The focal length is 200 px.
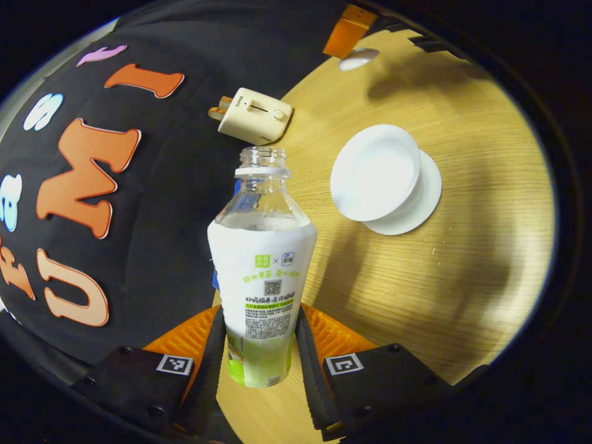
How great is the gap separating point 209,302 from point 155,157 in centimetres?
53.2

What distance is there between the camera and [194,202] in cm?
50.7

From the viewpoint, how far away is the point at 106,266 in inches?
13.50

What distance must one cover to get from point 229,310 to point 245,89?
1.633 ft

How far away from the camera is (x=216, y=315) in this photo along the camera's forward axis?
0.364 ft

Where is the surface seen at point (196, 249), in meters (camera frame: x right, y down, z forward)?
(-0.284, 0.091, 0.510)

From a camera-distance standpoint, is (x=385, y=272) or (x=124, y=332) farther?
(x=124, y=332)

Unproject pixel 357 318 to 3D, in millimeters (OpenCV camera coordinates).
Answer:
(62, 100, 158)

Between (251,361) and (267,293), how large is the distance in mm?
74

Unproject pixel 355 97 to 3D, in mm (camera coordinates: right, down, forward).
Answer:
(94, -194, 216)

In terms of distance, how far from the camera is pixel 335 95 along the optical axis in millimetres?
261

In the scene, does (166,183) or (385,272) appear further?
(166,183)

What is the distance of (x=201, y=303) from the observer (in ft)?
1.68

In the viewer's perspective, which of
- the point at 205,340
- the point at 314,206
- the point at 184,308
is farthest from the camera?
the point at 184,308

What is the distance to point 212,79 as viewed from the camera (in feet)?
1.41

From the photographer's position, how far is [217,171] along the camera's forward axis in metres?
0.55

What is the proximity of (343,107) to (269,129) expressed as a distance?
0.755ft

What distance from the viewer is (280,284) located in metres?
0.09

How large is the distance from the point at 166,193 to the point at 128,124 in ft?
0.98

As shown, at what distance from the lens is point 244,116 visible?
380 mm

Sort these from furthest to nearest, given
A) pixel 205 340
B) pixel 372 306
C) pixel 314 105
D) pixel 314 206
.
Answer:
1. pixel 314 105
2. pixel 314 206
3. pixel 372 306
4. pixel 205 340

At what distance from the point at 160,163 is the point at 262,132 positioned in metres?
0.31

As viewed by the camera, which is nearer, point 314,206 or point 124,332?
point 314,206
